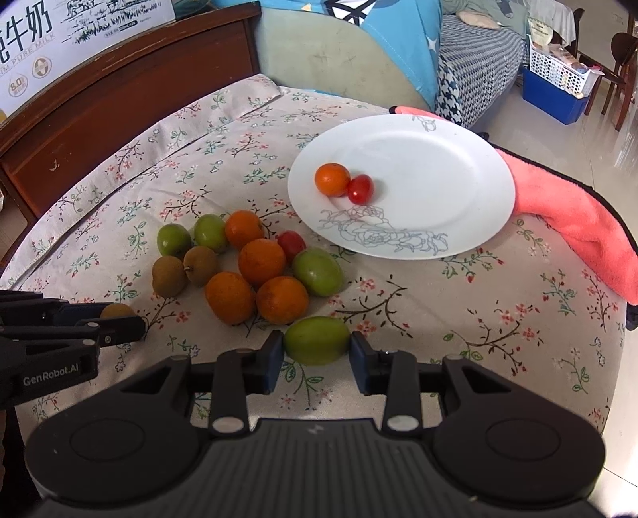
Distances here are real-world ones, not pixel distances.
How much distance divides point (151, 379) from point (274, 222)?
186mm

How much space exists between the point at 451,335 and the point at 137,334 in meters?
0.21

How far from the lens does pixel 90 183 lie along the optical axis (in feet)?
0.97

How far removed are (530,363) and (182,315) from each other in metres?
0.25

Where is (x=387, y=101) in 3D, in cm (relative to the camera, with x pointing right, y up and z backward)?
(10.8, 24.5, -37.7)

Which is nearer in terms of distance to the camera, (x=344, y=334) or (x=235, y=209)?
(x=344, y=334)

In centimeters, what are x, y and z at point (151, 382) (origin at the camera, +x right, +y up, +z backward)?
(-4.8, -3.4, -7.3)

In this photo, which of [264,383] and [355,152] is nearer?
[264,383]

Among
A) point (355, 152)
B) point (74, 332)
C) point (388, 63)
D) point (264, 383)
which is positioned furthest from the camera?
point (388, 63)

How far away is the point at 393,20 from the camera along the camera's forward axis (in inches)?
10.76

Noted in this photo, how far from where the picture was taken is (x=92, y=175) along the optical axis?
11.66 inches

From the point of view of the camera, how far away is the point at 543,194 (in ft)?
0.65

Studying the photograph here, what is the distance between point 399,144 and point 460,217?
119 mm

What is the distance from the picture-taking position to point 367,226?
0.732 feet

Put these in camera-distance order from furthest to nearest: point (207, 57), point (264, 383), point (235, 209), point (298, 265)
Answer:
point (207, 57) > point (235, 209) > point (298, 265) > point (264, 383)

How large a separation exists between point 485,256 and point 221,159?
0.971 feet

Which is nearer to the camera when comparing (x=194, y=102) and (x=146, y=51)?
(x=146, y=51)

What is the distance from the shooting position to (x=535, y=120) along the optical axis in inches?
40.98

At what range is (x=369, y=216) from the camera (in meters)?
0.23

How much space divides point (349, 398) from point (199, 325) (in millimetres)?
113

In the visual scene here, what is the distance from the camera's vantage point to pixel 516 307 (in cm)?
17.9

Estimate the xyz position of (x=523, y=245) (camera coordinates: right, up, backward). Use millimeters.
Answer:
(181, 20, -210)

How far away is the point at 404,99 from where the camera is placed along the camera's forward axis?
360 mm
